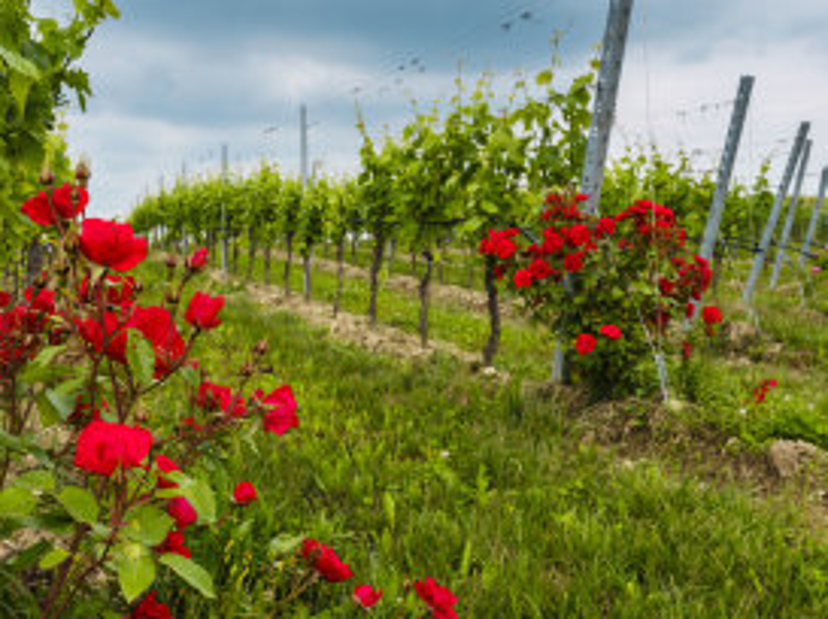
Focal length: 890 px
**Exceeds 0.4 meters in width: the rose bush at (611, 292)?**
Yes.

**Measure the trellis post at (608, 86) to the rose bush at (611, 292), straight line.**
0.87 meters.

**What depth does the camera see the rose bush at (611, 292) at?**
3.50 meters.

**What's the distance from my viewpoint to the trellis post at (608, 86)?**
3.68 meters.

